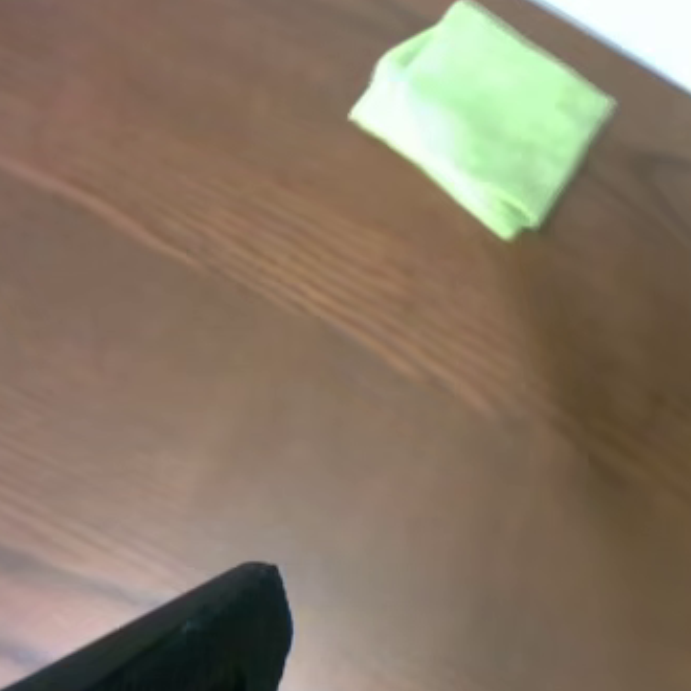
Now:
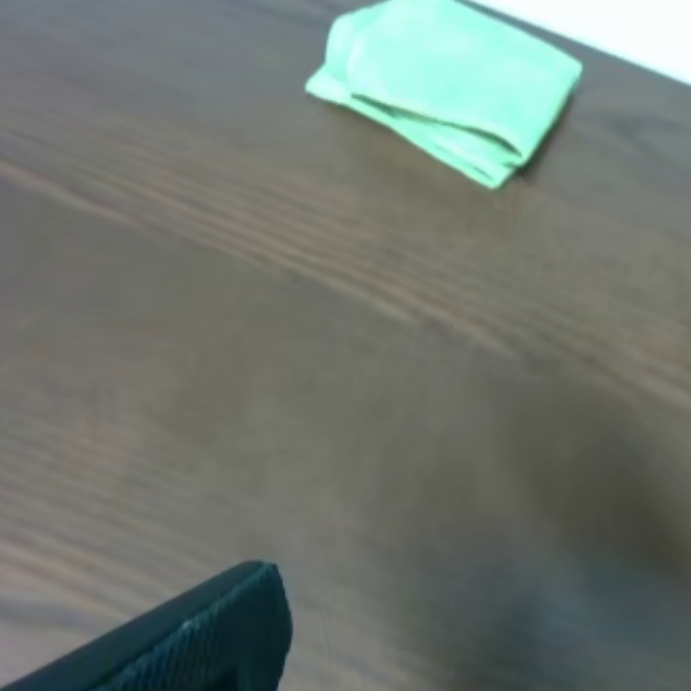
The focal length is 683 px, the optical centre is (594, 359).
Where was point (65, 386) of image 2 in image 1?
[151, 421]
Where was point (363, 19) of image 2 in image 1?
[408, 53]
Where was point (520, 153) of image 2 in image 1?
[530, 218]
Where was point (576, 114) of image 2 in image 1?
[599, 152]
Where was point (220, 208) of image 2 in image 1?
[269, 252]
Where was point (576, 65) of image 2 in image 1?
[603, 104]
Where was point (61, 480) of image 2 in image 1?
[151, 500]
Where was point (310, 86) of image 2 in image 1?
[353, 115]
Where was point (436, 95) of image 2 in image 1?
[464, 151]
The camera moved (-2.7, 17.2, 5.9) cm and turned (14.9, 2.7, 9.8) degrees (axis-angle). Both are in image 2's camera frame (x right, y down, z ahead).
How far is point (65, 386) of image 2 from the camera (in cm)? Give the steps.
In image 1: (151, 421)
Lens distortion: too large to triangulate
Estimated depth ≈ 30.5 cm
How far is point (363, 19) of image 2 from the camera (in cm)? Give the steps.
In image 1: (408, 53)
Lens distortion: small
Without the rotation = (408, 53) rotated by (-14.9, -2.7, -9.8) degrees = (355, 280)
Shift in y = 280 - 19 = 261 px
Pixels from centre = 280 - 359 = -79 px
Depth = (focal length · move down - pixels from centre · move ahead) / shift = (683 · 17.2 - (-79) · 5.9) / 261 = (11747.6 - (-466.1)) / 261 = 12213.7 / 261 = 46.8 cm
